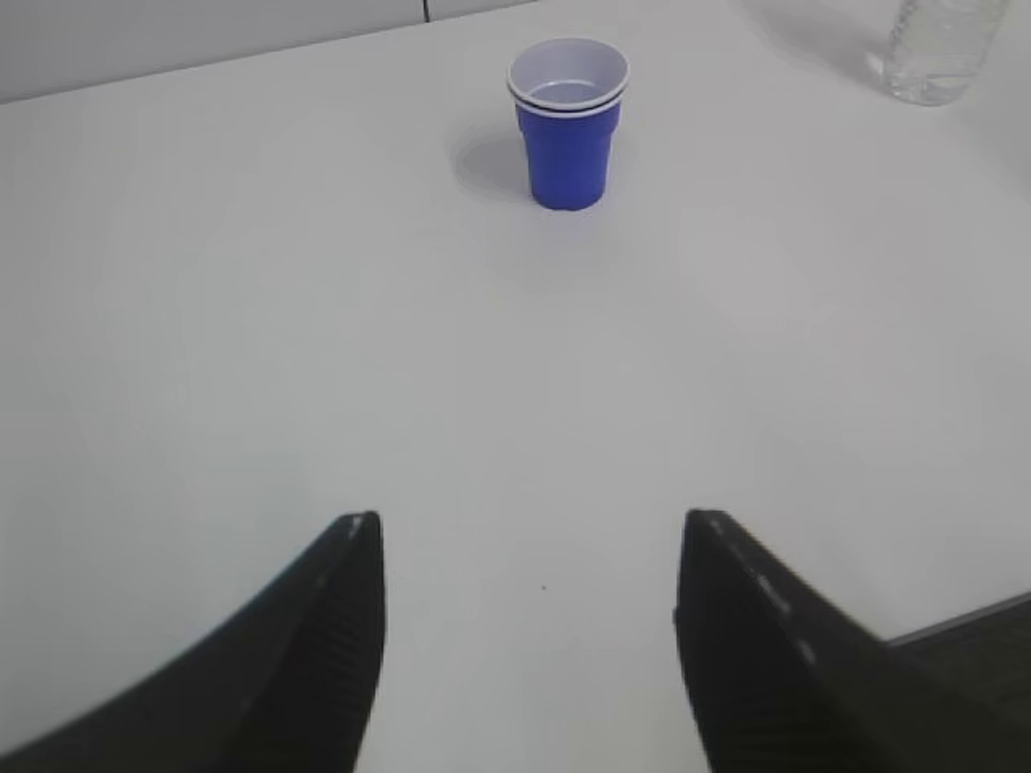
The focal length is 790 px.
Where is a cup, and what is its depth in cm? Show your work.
Location: (569, 119)
Edges: (541, 205), (576, 37)
Span in the image = √((576 - 541)² + (205 - 37)²) = 172 px
True span ≈ 10.5 cm
Depth = focal length × true span / span in the image = 790 × 10.5 / 172 = 48.2 cm
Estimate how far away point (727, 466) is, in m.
0.394
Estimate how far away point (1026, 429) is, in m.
0.399
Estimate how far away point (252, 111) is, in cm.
60.5
